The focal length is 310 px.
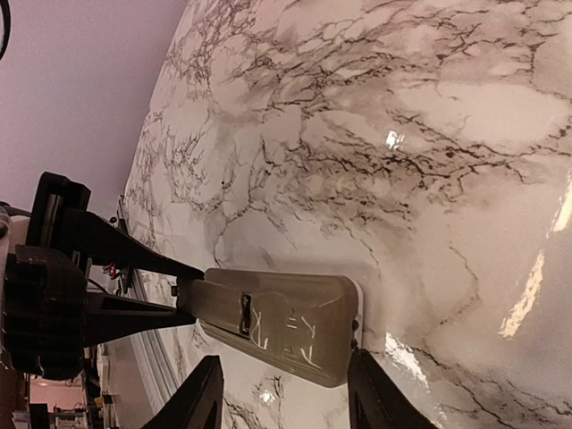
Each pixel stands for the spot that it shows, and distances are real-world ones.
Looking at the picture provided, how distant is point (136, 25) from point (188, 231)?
0.584 meters

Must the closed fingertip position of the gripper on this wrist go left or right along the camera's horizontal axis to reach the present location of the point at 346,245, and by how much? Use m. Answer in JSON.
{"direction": "right", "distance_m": 0.029}

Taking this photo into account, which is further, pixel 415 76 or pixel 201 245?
pixel 201 245

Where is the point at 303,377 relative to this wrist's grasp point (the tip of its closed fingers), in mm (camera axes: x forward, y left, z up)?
(31, -9, -23)

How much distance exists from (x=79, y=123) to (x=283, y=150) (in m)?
0.636

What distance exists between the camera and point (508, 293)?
0.079 m

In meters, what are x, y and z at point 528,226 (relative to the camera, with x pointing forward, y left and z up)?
(0.077, -0.081, -0.005)

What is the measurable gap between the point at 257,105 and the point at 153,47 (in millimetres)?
570

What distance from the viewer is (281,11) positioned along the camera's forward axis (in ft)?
0.719

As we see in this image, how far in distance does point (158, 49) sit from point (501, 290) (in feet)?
2.520

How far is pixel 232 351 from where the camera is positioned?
0.201 meters

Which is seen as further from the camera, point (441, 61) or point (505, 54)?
point (441, 61)

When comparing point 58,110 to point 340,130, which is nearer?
point 340,130

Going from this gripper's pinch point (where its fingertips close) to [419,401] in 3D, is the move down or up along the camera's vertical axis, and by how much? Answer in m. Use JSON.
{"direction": "down", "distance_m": 0.022}

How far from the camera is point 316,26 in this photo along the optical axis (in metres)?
0.179

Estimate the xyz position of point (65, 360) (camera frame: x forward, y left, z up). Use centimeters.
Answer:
(6.4, 5.8, -4.0)

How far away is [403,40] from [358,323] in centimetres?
13.2

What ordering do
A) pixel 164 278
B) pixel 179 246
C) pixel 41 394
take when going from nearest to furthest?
pixel 179 246
pixel 164 278
pixel 41 394

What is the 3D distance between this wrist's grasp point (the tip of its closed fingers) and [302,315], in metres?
0.031

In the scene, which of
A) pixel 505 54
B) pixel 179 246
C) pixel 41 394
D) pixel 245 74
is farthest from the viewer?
pixel 41 394

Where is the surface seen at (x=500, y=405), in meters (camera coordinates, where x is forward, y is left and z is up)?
(0.071, -0.075, -0.065)

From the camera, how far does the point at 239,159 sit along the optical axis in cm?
23.1

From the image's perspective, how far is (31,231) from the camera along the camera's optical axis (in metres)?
0.119

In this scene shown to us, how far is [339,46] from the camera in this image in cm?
16.0

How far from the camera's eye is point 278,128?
19.6cm

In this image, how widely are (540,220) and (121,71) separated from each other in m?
0.762

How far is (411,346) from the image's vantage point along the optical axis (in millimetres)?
104
